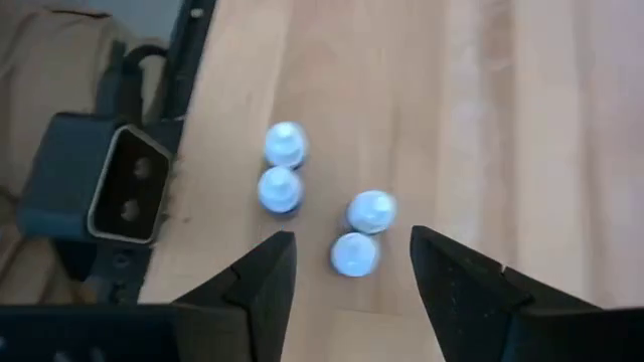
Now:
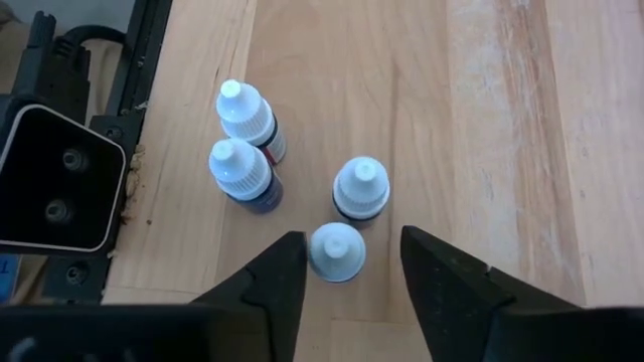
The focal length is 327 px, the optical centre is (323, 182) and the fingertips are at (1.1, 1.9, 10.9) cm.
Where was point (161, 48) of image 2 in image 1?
[199, 69]
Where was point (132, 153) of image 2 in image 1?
[173, 160]
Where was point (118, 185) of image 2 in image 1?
[163, 188]
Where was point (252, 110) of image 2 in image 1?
[296, 146]
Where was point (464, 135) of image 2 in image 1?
[446, 170]
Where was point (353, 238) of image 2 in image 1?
[367, 246]
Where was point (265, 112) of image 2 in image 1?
[302, 146]
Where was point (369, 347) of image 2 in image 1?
[370, 331]
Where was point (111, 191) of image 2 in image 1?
[159, 194]
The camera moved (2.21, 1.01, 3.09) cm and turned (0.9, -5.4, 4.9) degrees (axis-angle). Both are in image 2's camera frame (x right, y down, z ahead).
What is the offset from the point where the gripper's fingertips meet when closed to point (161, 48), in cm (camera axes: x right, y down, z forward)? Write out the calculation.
In image 1: (199, 69)
Lens distortion: small
Corrected for the turn = (199, 69) rotated by (-0.9, 5.4, -4.9) degrees = (225, 87)
Disparity in x = 225 - 161 = 64 px
Pixels from centre = 225 - 323 = -98 px
Depth = (focal length * move right - pixels from centre * move ahead) / disparity = (327 * 2.21 - (-98) * 3.09) / 64 = (722.67 - (-302.82)) / 64 = 1025.49 / 64 = 16.0 cm
Right of the camera: about -8.0 cm
Down from the camera: about -6.7 cm
Offset = (right, down, depth) - fingertips = (-8.0, -6.7, 16.0) - (1.1, 1.9, 10.9) = (-9.1, -8.6, 5.1) cm
If I closed now, would that point be between the fingertips? no
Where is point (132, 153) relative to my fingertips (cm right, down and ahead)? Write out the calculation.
In image 1: (173, 160)
Lens distortion: small
Corrected for the turn = (173, 160) rotated by (-0.9, 5.4, -4.9) degrees = (208, 177)
Disparity in x = 208 - 132 = 76 px
Pixels from centre = 208 - 323 = -115 px
Depth = (focal length * move right - pixels from centre * move ahead) / disparity = (327 * 2.21 - (-115) * 3.09) / 76 = (722.67 - (-355.35)) / 76 = 1078.02 / 76 = 14.2 cm
Right of the camera = (x - centre x) * depth / focal length = (132 - 323) * 14.2 / 327 = -8.3 cm
Down from the camera = (y - centre y) * depth / focal length = (153 - 182) * 14.2 / 327 = -1.3 cm
Offset = (right, down, depth) - fingertips = (-8.3, -1.3, 14.2) - (1.1, 1.9, 10.9) = (-9.4, -3.2, 3.3) cm
If I closed now, would that point be between the fingertips? no
